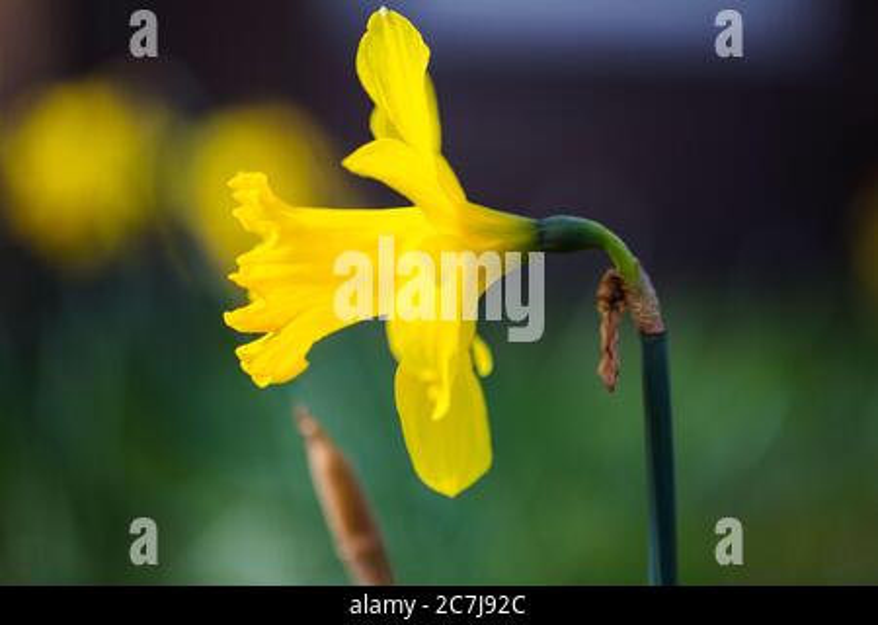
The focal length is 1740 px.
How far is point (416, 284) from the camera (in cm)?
33.1
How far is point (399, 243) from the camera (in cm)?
33.8
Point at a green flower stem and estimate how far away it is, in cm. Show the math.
Pixel: (652, 379)
Edge pixels: (598, 223), (676, 583)
Size in the image = sqrt((676 - 598)**2 + (583 - 223)**2) = 368 px
True size ~ 6.2 cm
Depth = focal length * true size / size in the image = 1740 * 6.2 / 368 = 29.3 cm
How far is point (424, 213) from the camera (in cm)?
33.5
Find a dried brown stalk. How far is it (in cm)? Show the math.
Pixel: (344, 506)
Edge pixels: (301, 407), (377, 584)
Size in the image = sqrt((377 - 301)**2 + (584 - 407)**2) = 193 px
True size ~ 3.6 cm
Depth = focal length * true size / size in the image = 1740 * 3.6 / 193 = 32.5 cm
